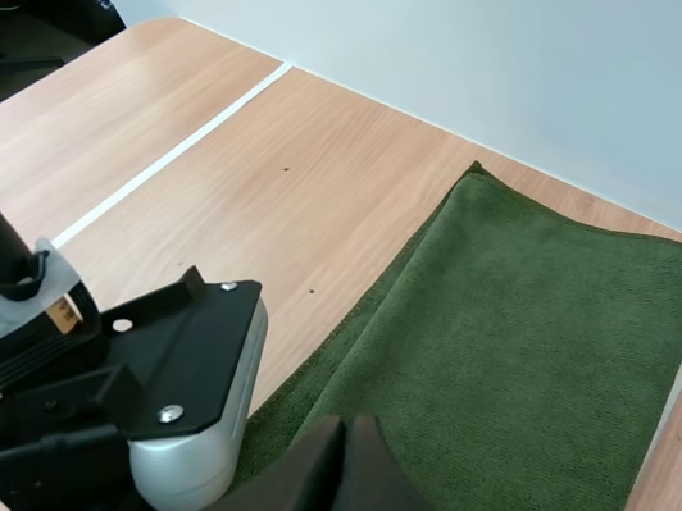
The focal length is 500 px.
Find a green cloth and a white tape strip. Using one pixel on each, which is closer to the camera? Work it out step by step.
Green cloth: at (513, 348), depth ≈ 31.6 cm
White tape strip: at (128, 188), depth ≈ 42.8 cm
Compare the depths: 31.6 < 42.8
Closer: green cloth
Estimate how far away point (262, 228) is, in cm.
39.6
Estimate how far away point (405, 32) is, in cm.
39.1
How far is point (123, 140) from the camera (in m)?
0.46
